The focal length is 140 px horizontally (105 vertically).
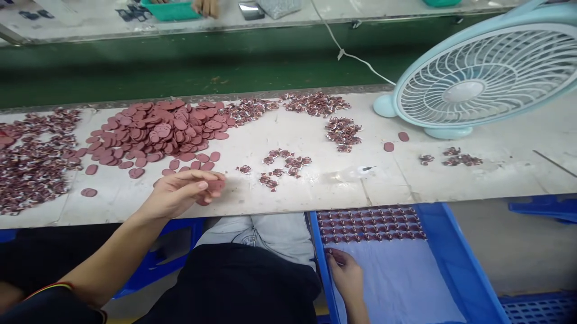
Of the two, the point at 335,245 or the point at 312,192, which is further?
the point at 335,245

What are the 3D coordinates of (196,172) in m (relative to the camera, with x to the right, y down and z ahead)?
(-0.147, 0.016, 0.236)

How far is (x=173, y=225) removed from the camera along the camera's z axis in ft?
2.774

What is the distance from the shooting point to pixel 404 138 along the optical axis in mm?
359

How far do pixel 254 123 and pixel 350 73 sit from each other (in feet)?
1.158

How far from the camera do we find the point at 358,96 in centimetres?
39.9

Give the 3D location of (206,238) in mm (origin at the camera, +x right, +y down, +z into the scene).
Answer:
(-223, 275, 401)

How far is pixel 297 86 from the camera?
42.3cm

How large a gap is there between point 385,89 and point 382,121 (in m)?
0.145

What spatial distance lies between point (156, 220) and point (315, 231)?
38.5 cm

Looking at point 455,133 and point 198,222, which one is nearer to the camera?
point 455,133

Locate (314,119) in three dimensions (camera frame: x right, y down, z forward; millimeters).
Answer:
(81, -163, 377)

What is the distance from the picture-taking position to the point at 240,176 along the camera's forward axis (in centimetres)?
33.4

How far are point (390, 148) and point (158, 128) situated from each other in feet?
1.824

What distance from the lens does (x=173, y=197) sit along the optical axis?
0.677ft

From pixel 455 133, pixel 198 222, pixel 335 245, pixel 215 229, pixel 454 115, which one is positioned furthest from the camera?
pixel 198 222

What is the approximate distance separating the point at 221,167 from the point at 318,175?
23.5 centimetres

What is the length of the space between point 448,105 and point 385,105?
0.110 metres

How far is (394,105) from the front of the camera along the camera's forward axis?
13.22 inches

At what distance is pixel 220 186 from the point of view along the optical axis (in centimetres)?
24.5

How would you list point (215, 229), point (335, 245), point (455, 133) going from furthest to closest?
1. point (335, 245)
2. point (215, 229)
3. point (455, 133)

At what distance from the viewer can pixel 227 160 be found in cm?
35.0

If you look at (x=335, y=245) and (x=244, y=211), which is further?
(x=335, y=245)
